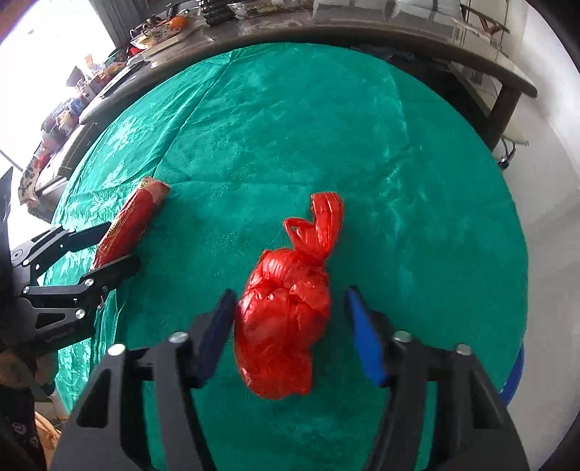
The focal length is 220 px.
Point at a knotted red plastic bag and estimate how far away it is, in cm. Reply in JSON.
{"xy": [286, 315], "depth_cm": 9.9}
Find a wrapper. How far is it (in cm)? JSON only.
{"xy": [134, 214], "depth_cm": 15.4}
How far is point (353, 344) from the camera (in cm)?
11.7
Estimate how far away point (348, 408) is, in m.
0.10
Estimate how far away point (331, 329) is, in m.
0.12
